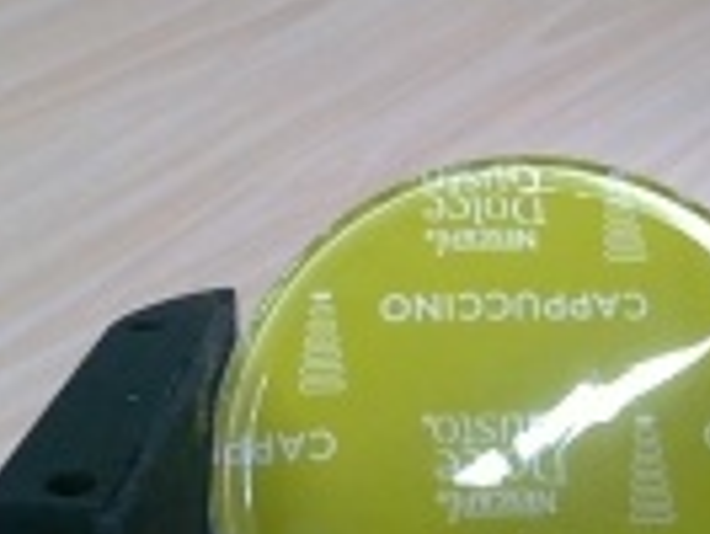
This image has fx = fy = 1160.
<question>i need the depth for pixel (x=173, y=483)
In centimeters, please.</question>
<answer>8.0cm</answer>
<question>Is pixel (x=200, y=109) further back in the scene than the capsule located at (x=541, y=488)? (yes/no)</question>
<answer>Yes</answer>
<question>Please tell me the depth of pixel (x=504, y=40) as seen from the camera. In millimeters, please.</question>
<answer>335mm</answer>
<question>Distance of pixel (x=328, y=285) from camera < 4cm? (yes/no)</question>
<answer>No</answer>
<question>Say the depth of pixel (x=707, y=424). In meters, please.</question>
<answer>0.083m</answer>
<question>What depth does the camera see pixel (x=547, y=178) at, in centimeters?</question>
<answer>8.8cm</answer>
